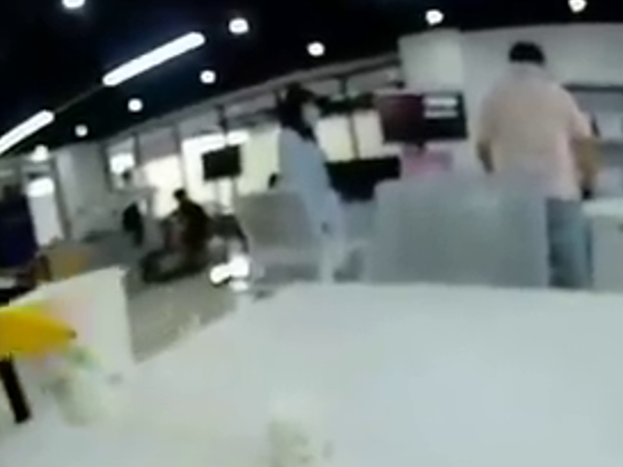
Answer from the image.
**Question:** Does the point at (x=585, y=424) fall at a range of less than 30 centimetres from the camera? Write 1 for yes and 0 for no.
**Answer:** 0

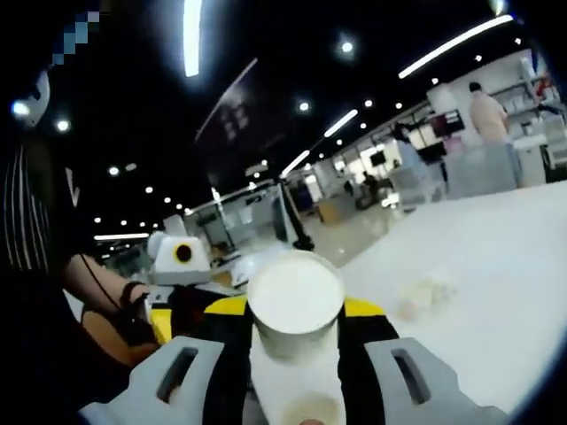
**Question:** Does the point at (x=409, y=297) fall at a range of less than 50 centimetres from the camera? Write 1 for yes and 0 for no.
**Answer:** 1

